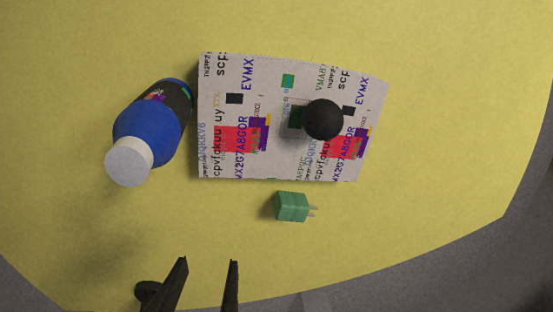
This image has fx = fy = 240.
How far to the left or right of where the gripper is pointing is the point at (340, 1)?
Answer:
11 cm right
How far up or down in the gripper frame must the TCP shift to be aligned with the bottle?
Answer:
8 cm up
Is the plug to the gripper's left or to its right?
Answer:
right
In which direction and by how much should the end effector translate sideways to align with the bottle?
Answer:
4 cm left
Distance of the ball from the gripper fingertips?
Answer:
approx. 15 cm
